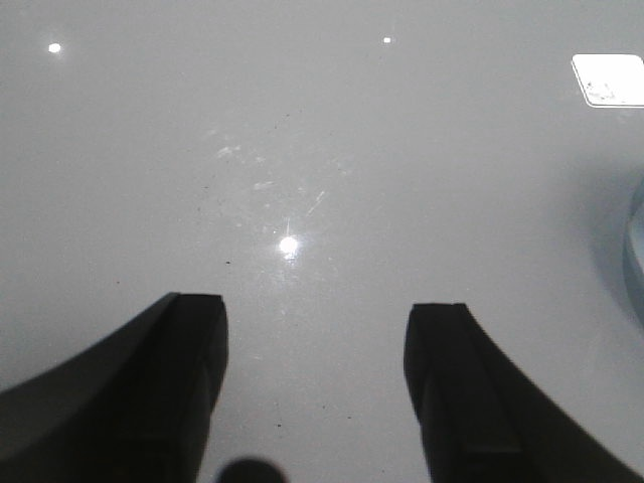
**The spot at pixel 564,450 — depth? Use a full sentence.**
Seen from the camera, the spot at pixel 564,450 lies at a depth of 2.7in.

**does the spot at pixel 298,325 exceed 20in in distance from the camera
Return a boolean.**
False

**Depth reading at the spot at pixel 255,191? Use a full sentence.**
Measured from the camera, the spot at pixel 255,191 is 14.8in away.

